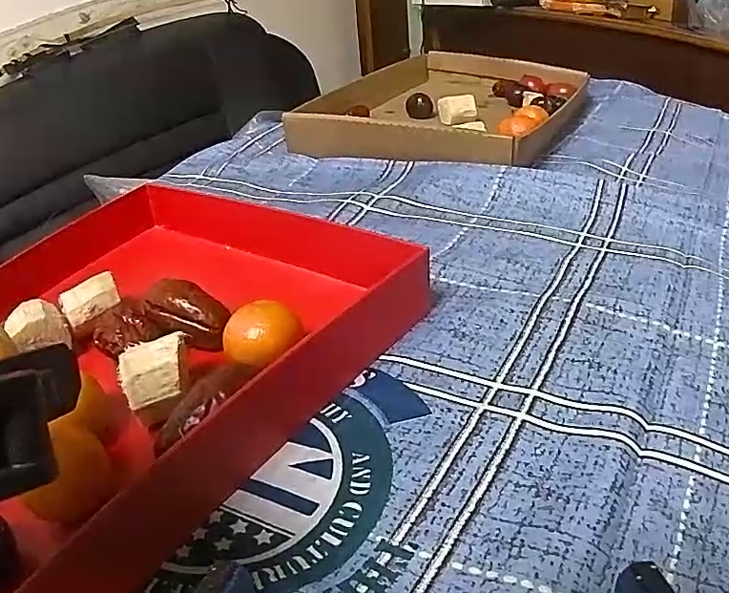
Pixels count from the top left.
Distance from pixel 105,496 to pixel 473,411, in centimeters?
about 14.1 centimeters
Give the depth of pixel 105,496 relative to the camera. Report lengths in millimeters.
about 187 millimeters
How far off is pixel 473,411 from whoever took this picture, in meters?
about 0.217 meters
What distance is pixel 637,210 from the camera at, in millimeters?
about 356 millimeters
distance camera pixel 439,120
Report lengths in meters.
about 0.539 meters
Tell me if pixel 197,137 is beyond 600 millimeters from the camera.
yep
